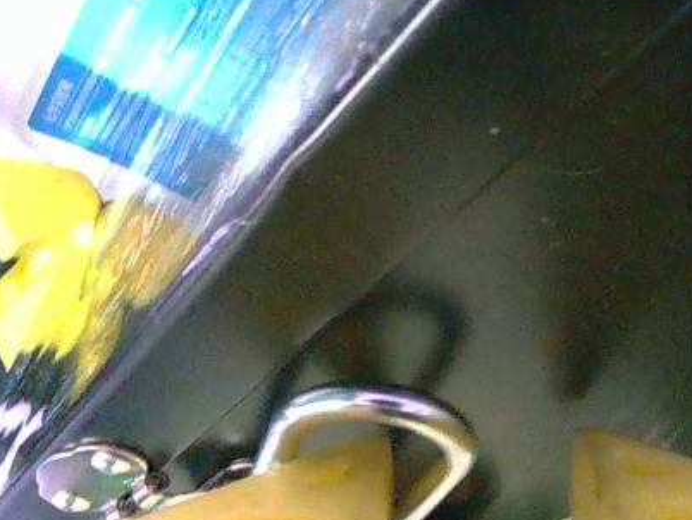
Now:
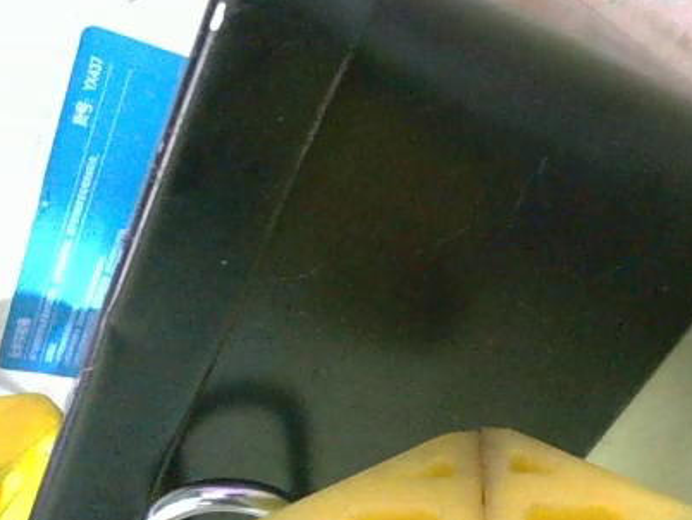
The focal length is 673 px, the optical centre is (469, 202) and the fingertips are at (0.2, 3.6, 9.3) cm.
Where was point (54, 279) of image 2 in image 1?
[107, 48]
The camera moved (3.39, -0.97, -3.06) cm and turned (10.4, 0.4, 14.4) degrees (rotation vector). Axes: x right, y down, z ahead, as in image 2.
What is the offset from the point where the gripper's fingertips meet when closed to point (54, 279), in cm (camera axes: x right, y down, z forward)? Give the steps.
Match in image 1: (107, 48)
Lens distortion: small
Without the rotation = (107, 48) rotated by (-10.4, -0.4, -14.4) degrees = (94, 265)
Shift in x = 94 − 54 = 40 px
Pixels from centre = 94 − 469 = -375 px
Depth = (focal length × move right − pixels from centre × move ahead) / shift = (673 × 3.39 − (-375) × (-3.06)) / 40 = (2281.47 − 1147.5) / 40 = 1133.97 / 40 = 28.3 cm
Right of the camera ≈ -17.7 cm
Down from the camera ≈ 3.3 cm
Offset = (right, down, depth) − fingertips = (-17.7, 3.3, 28.3) − (0.2, 3.6, 9.3) = (-17.9, -0.3, 19.0) cm
Is that point where the fingertips would close? no
